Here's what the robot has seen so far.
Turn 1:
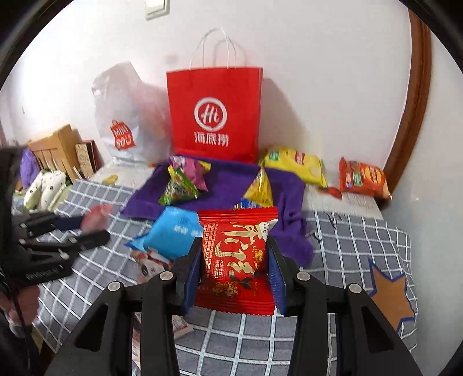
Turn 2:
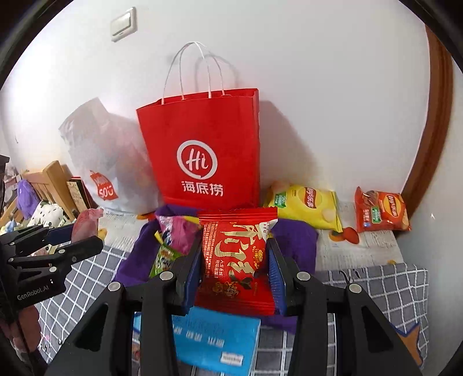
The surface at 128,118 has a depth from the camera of 39.3 centimeters.
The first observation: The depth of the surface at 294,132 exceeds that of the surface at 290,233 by 19.9 centimeters.
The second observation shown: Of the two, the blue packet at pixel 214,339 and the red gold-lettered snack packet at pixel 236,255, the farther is the blue packet.
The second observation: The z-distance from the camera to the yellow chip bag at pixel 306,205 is 37.4 centimeters.
